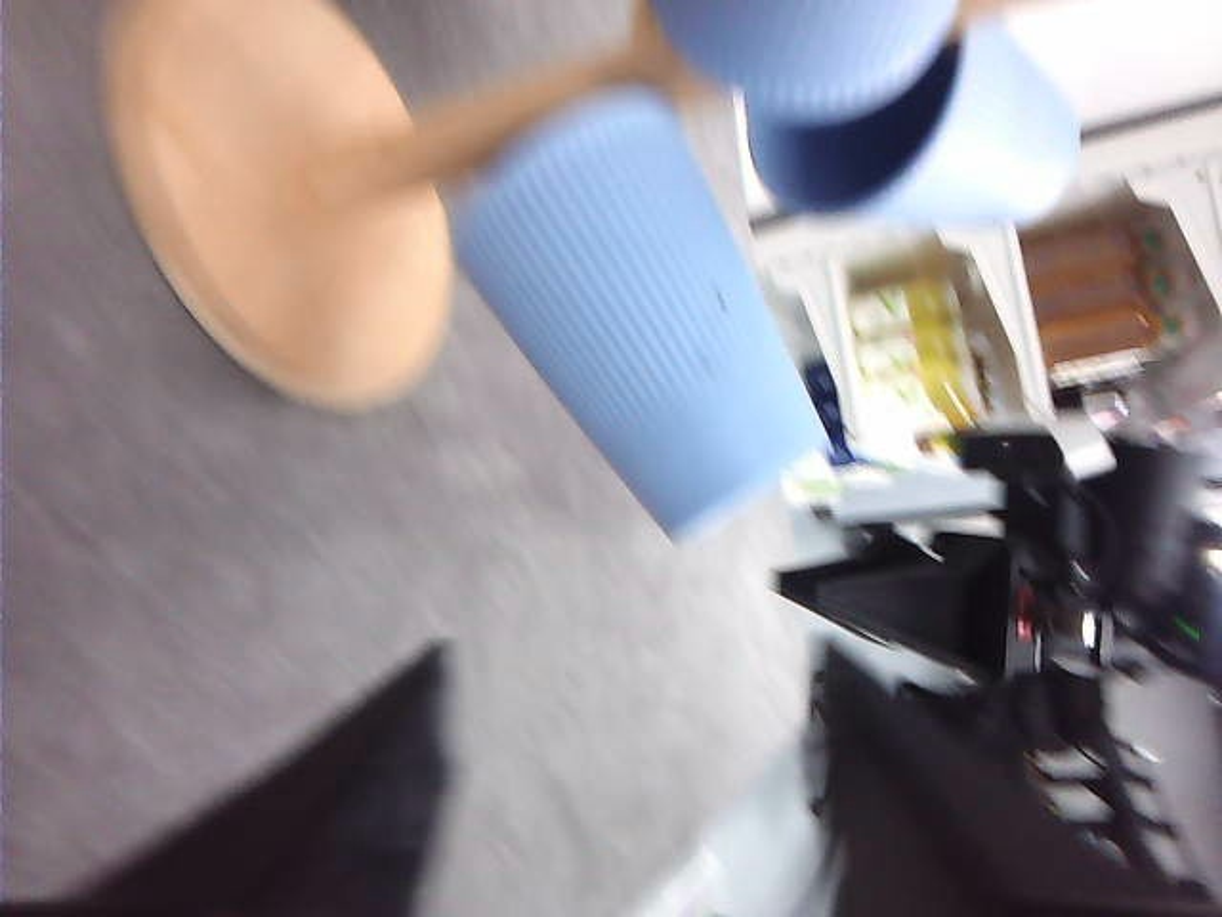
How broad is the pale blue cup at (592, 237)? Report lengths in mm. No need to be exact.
around 67mm
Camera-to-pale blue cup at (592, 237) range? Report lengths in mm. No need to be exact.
around 226mm
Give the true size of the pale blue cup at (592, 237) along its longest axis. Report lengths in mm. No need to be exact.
around 115mm
